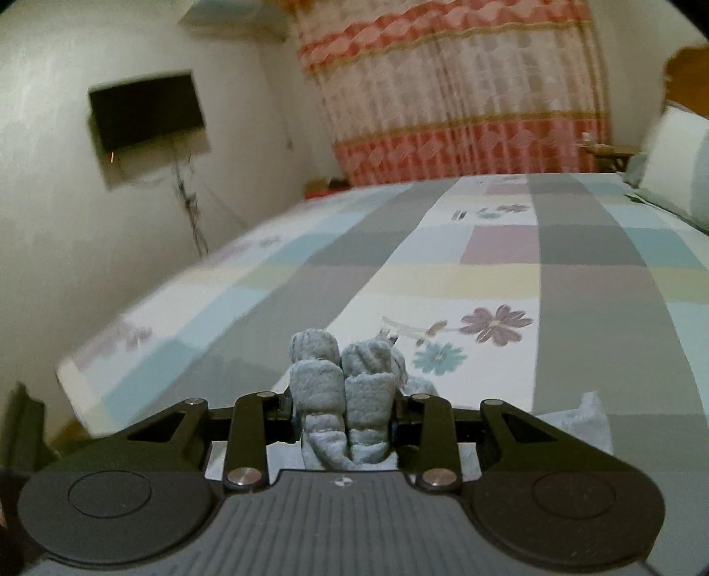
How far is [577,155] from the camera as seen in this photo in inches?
68.21

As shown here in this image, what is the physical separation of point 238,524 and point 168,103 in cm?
209.9

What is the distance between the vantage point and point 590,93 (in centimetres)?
144.8

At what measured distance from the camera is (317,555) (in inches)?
1.55

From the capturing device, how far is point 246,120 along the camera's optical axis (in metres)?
2.09

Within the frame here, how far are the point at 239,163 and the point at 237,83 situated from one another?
2.191 feet

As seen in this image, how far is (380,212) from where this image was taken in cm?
109.9

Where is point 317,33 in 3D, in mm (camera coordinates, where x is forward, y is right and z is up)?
(2057, -221, 2259)

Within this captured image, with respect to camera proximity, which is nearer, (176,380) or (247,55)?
(176,380)

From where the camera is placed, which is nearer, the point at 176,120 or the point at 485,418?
the point at 485,418

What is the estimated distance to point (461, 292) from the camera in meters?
0.54

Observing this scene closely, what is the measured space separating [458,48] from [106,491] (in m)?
2.68

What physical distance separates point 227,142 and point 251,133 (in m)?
0.28

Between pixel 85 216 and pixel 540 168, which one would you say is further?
pixel 540 168

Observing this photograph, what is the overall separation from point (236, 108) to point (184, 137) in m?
0.56

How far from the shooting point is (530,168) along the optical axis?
1973 millimetres

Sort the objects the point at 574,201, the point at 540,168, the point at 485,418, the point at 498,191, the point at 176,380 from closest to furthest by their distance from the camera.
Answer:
1. the point at 485,418
2. the point at 176,380
3. the point at 574,201
4. the point at 498,191
5. the point at 540,168

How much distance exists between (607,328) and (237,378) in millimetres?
555

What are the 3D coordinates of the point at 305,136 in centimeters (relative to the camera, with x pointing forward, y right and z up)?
(263.0, -33.1, 147.8)

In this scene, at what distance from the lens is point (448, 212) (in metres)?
0.93

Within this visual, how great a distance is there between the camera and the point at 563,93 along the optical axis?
156.3 centimetres

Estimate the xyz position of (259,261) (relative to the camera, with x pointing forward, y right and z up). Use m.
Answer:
(0.952, -0.250, 0.129)

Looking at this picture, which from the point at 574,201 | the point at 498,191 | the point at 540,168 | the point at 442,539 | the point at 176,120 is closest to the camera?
the point at 442,539
